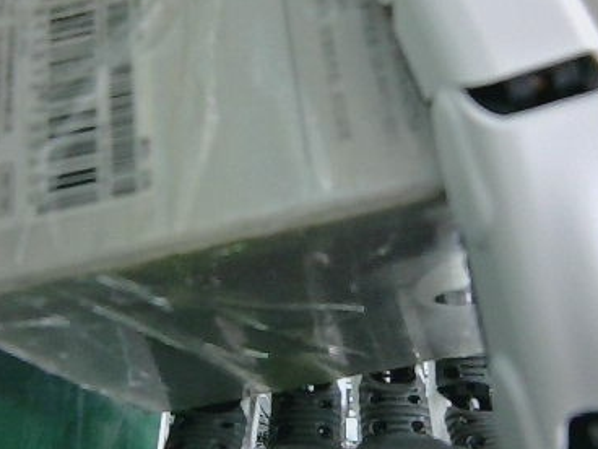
Question: What depth does the camera see the surface at (290, 15) at?
Answer: 10.1cm

Question: Under 5cm from the camera, the surface at (218, 28)? True or false?
Answer: false

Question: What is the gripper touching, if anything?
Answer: a plastic-wrapped box

Question: How far from the camera would you say the box at pixel (192, 80) is?
Answer: 9.9cm

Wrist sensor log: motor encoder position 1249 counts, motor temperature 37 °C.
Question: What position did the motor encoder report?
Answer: The motor encoder reported a position of 1249 counts.

Question: What distance is the surface at (558, 43) from the camera at?
Answer: 8.1cm

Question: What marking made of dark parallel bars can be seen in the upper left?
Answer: There is a blurry barcode printed on a pale surface.

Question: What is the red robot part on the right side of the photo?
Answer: The robot part on the right is white or silvery, not red, and looks like part of a gripper finger.

